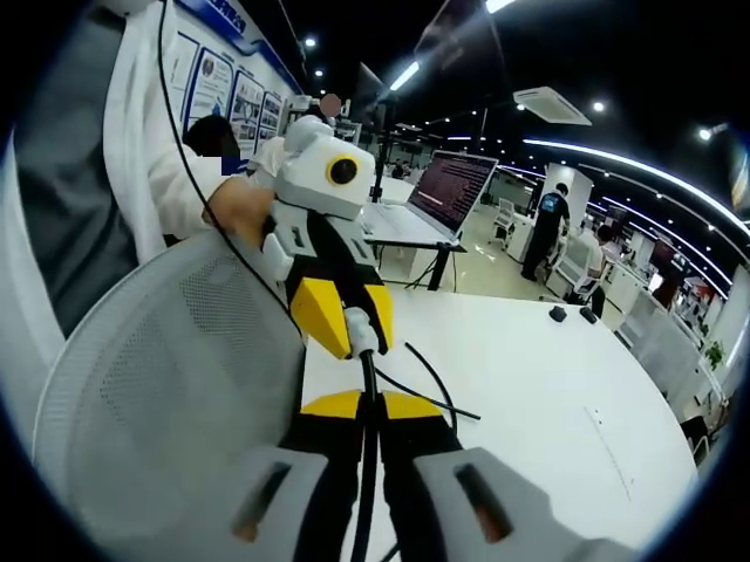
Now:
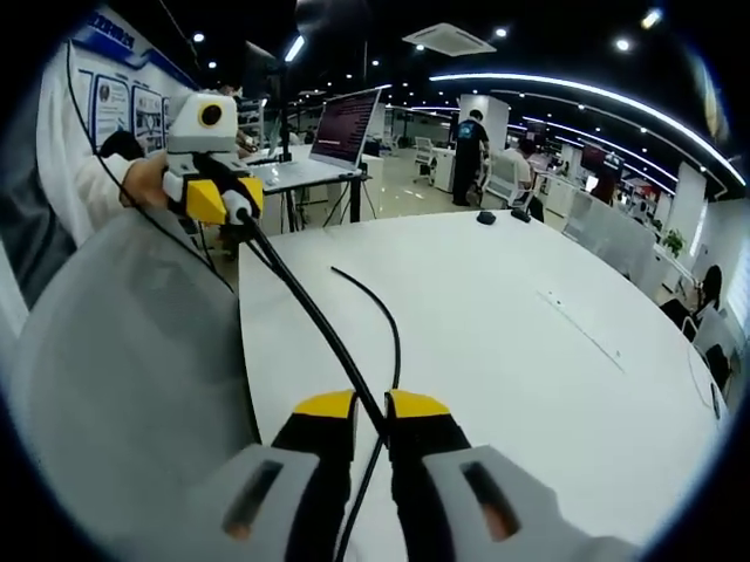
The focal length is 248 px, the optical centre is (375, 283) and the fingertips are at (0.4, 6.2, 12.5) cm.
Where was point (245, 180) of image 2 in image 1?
[373, 291]
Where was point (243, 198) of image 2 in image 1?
[370, 327]
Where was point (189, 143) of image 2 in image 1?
[307, 197]
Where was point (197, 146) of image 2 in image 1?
[316, 203]
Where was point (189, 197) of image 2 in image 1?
[298, 300]
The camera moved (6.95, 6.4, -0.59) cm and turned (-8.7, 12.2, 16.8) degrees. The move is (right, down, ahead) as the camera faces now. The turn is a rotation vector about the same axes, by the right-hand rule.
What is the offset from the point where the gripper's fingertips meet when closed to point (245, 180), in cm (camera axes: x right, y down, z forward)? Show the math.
Match in image 1: (373, 291)
Lens distortion: too large to triangulate
Depth: about 17.4 cm
Right of the camera: about -10.8 cm
Down from the camera: about -8.6 cm
From the fingertips = (right, down, depth) - fingertips = (-10.8, -8.6, 17.4) - (0.4, 6.2, 12.5) = (-11.2, -14.8, 4.9) cm
Between the fingers? no
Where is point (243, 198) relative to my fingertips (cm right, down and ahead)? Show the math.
Match in image 1: (370, 327)
Lens distortion: too large to triangulate
Depth: about 15.2 cm
Right of the camera: about -9.5 cm
Down from the camera: about -6.1 cm
From the fingertips = (right, down, depth) - fingertips = (-9.5, -6.1, 15.2) - (0.4, 6.2, 12.5) = (-9.9, -12.3, 2.7) cm
Between the fingers? no
